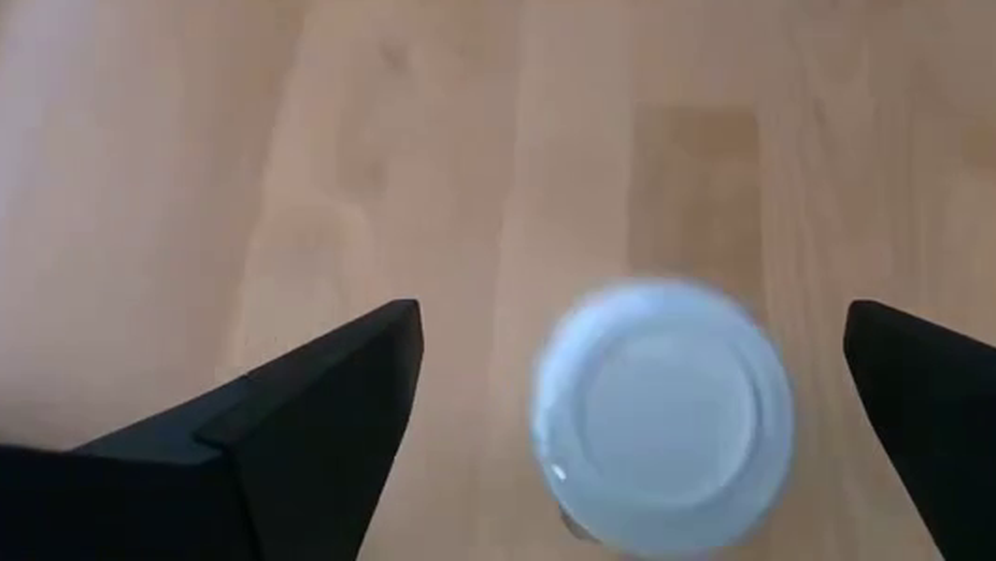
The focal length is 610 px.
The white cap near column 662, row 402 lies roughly 1.4 centimeters from the fingertips.
